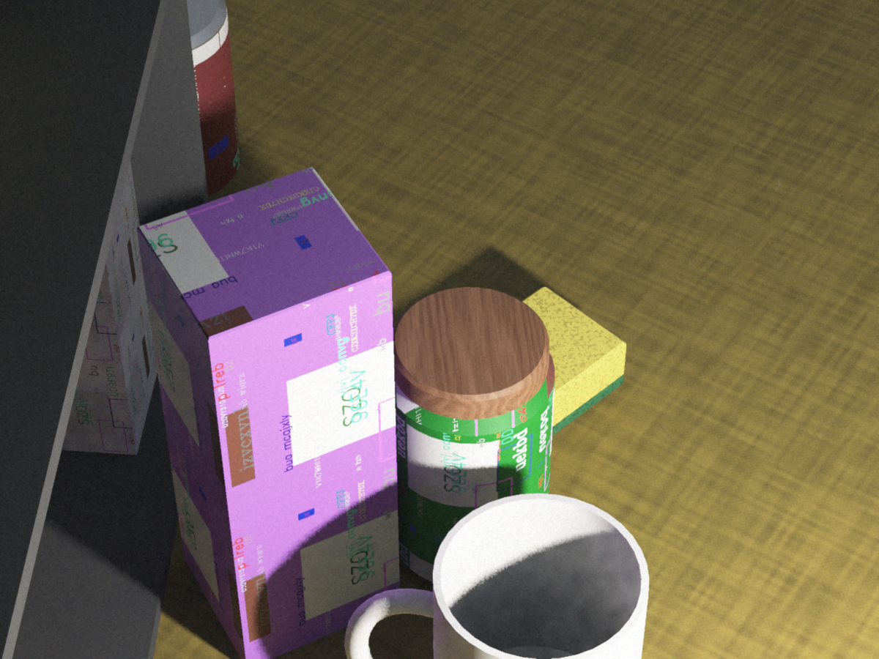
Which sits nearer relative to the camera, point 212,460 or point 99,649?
point 212,460

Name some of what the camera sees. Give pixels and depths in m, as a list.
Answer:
- jar [467, 411]: 0.870 m

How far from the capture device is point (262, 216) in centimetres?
82.4

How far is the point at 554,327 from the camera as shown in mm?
1034

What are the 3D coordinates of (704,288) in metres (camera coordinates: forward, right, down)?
(1.095, 0.138, -0.022)

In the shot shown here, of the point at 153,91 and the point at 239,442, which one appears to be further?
the point at 153,91

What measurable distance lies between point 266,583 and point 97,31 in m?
0.244

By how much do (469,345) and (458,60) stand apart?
38.1cm

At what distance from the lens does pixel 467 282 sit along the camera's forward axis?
1.099 metres

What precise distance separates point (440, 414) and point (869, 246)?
34.2 cm

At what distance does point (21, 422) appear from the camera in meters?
0.724

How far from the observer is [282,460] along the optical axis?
0.844 m

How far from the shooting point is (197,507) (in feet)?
2.961

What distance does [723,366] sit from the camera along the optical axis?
105.6cm

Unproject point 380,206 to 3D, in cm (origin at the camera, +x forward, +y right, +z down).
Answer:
(114.1, -3.2, -6.7)

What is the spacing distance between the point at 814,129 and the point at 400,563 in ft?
1.262

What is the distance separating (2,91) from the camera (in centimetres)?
85.0

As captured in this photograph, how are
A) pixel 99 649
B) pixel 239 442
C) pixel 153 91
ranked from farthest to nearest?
pixel 153 91 > pixel 99 649 > pixel 239 442
